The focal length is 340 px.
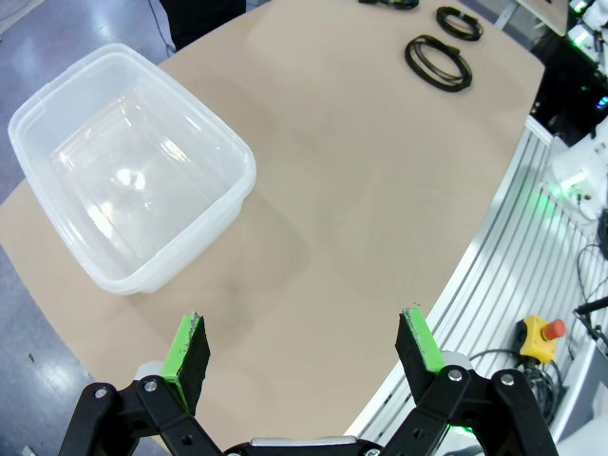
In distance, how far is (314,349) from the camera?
0.40m

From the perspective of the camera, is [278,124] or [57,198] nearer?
[57,198]

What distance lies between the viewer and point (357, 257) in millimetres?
451

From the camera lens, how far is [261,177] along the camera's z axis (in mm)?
474

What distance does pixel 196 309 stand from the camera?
1.308ft

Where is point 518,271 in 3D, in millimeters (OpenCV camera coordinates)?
(468, 82, 648)

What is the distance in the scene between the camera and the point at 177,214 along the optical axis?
0.43m

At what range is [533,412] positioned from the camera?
7.2cm

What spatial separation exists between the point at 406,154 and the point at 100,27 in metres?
2.35

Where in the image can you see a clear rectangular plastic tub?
[190,238]

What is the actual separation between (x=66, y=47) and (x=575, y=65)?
272.3 cm

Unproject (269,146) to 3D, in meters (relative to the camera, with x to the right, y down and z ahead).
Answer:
(-0.050, -0.128, 0.493)

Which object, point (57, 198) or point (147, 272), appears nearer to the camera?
point (147, 272)

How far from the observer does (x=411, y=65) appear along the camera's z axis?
600mm

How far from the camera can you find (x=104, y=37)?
5.615 feet

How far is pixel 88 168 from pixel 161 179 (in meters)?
0.12

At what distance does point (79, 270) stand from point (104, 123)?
23.3cm

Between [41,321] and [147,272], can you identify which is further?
[41,321]
